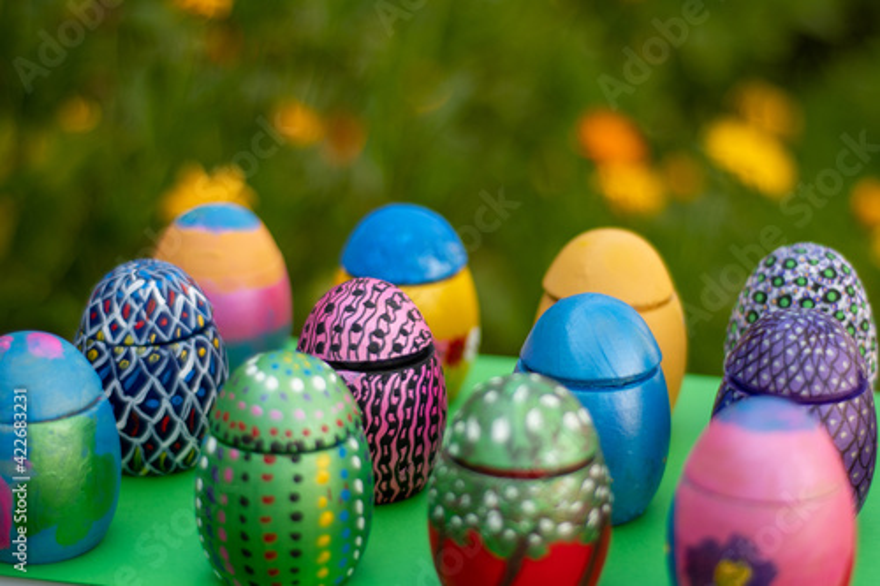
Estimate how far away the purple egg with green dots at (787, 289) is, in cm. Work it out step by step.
Endpoints: (725, 332), (877, 332)
Actual size ≈ 4.7 cm
Size in pixels = 877 - 725 = 152 px
Focal length ≈ 2590 px
Depth = focal length × actual size / size in pixels = 2590 × 4.7 / 152 = 80.1 cm
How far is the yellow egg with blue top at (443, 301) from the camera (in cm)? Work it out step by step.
Endpoints: (357, 223), (478, 349)
Actual size ≈ 5.6 cm
Size in pixels = √((478 - 357)² + (349 - 223)²) = 175 px
Depth = focal length × actual size / size in pixels = 2590 × 5.6 / 175 = 82.9 cm
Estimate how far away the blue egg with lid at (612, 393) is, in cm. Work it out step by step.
Endpoints: (543, 313), (654, 495)
Actual size ≈ 6.1 cm
Size in pixels = √((654 - 543)² + (495 - 313)²) = 213 px
Depth = focal length × actual size / size in pixels = 2590 × 6.1 / 213 = 74.2 cm
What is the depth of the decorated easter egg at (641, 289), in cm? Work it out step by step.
Endpoints: (544, 275), (686, 369)
Actual size ≈ 5.3 cm
Size in pixels = √((686 - 544)² + (369 - 275)²) = 170 px
Depth = focal length × actual size / size in pixels = 2590 × 5.3 / 170 = 80.7 cm
